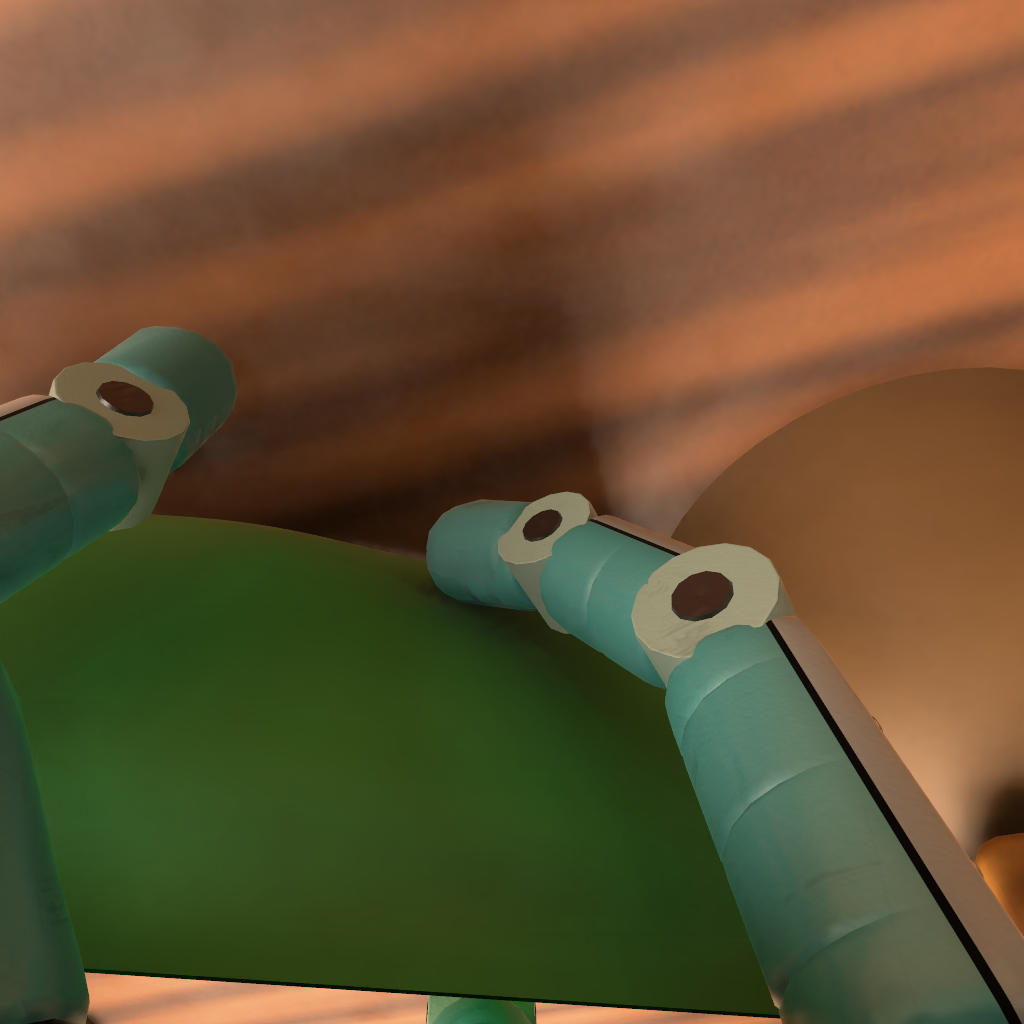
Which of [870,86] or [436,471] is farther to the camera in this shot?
[436,471]

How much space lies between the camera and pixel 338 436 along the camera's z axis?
187 millimetres

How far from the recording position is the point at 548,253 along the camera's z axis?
6.39 inches

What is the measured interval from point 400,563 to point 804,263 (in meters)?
0.112

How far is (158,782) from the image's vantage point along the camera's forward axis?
0.082 m

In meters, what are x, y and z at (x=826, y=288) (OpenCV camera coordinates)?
(0.073, -0.052, 0.168)

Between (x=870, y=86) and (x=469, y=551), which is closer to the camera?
(x=469, y=551)

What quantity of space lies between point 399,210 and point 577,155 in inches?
1.55

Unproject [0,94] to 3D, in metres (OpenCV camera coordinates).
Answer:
(-0.100, -0.082, 0.143)

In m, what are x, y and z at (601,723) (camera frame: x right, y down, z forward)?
(0.013, 0.031, 0.105)

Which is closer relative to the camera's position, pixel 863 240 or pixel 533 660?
pixel 533 660

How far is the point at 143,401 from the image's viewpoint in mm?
95

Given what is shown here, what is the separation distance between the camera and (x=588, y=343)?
17.4cm

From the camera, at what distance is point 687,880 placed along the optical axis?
0.088 m

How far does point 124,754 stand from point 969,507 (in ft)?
0.529

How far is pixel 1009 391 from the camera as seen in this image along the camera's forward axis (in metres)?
0.175

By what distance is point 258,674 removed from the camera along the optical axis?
95 mm

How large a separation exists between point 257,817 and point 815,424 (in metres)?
0.157

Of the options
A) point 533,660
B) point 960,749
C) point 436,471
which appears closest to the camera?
point 533,660

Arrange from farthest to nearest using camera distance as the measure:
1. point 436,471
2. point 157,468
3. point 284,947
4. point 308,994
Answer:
1. point 308,994
2. point 436,471
3. point 157,468
4. point 284,947

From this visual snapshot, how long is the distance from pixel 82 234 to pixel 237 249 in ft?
0.108

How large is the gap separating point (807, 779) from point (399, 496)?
150mm

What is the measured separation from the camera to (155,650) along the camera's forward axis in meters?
0.097
